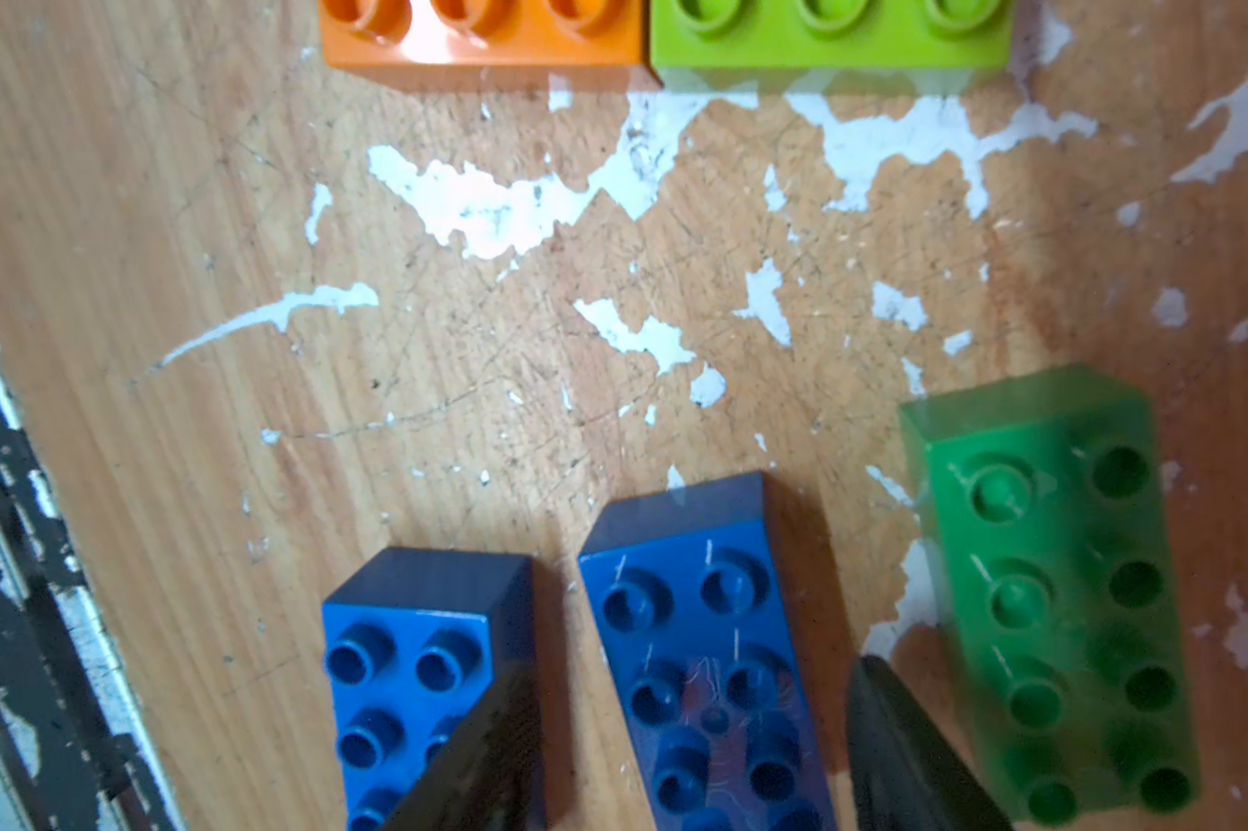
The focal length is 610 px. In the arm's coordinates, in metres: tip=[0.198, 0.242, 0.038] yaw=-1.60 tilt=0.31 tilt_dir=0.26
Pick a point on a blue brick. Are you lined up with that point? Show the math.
Blue brick: at (690, 598)
Going straight down, the gripper lands at: (702, 673)
Error right in the picture ≈ -0.002 m
Error up in the picture ≈ 0.013 m
Picture right, in the arm's axes = (cos(yaw), sin(yaw)) = (cos(-1.60), sin(-1.60)) = (-0.029, -1.000)
Picture up, in the arm's axes = (-sin(yaw), cos(yaw)) = (1.000, -0.029)
Move = error right · picture right + error up · picture up = -0.002 · (-0.029, -1.000) + 0.013 · (1.000, -0.029) = (0.013, 0.002) m
New position = tip + move = (0.198, 0.242) + (0.013, 0.002) = (0.211, 0.244) m
Length of the move = √(0.013² + 0.002²) = 0.013 m
Lined up (within 0.02 m)? 0.013 < 0.02, so yes
